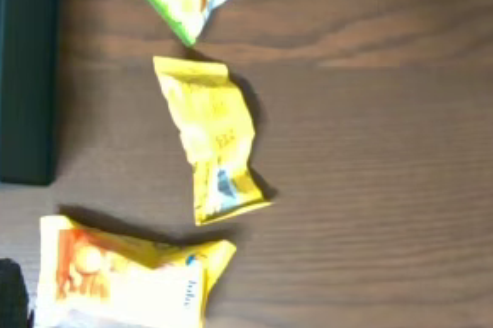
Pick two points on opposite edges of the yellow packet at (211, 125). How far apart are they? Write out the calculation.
True size ≈ 10.6 cm
Edges: (194, 62), (235, 215)
Size in pixels = sqrt((235 - 194)^2 + (215 - 62)^2) = 158 px
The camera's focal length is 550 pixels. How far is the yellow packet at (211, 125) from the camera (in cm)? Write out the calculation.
Distance = focal length * true size / size in pixels = 550 * 10.6 / 158 = 36.9 cm
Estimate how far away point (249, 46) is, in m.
0.40
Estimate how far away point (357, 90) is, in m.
0.40
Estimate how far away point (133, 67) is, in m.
0.39
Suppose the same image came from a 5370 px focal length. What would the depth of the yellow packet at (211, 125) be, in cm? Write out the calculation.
Distance = focal length * true size / size in pixels = 5370 * 10.6 / 158 = 360.3 cm
